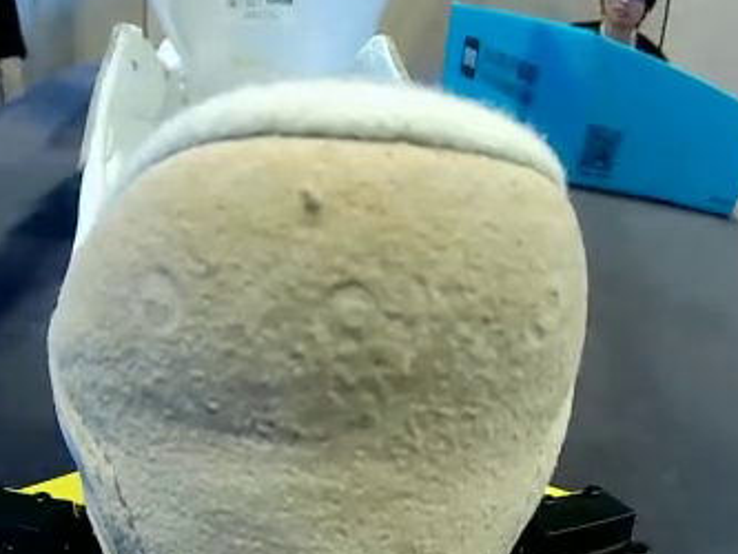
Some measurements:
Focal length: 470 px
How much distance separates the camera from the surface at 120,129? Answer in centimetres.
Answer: 9.4 cm.
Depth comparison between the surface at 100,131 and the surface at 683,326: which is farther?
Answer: The surface at 683,326.
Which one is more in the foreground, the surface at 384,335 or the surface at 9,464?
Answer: The surface at 384,335.
